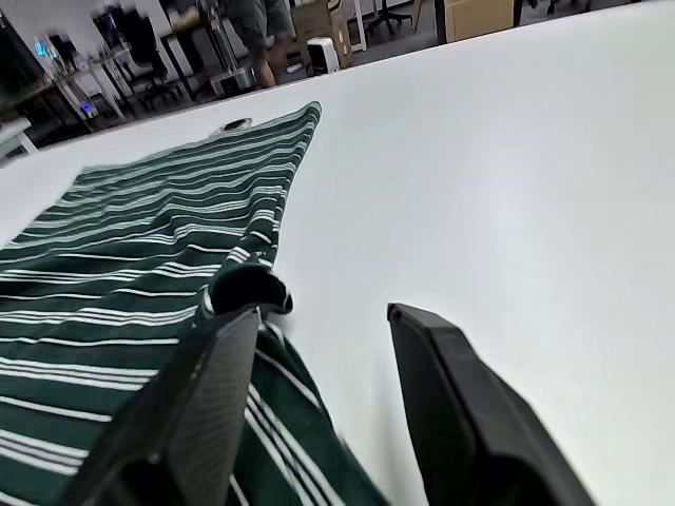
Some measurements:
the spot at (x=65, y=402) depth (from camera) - 0.160 meters
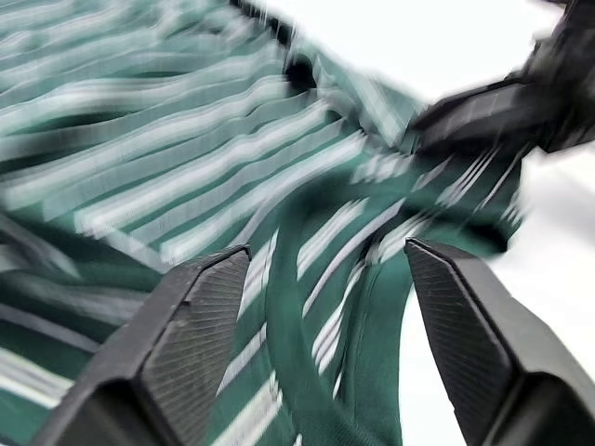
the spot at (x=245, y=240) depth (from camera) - 0.153 meters
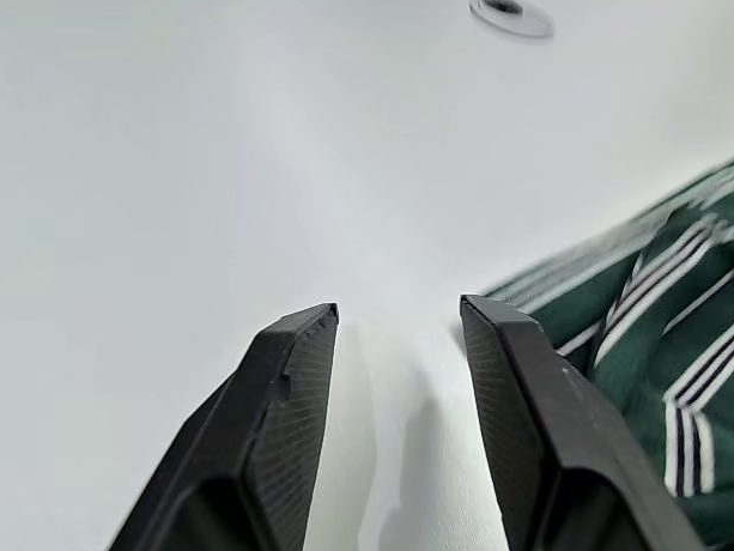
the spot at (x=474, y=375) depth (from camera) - 0.086 meters
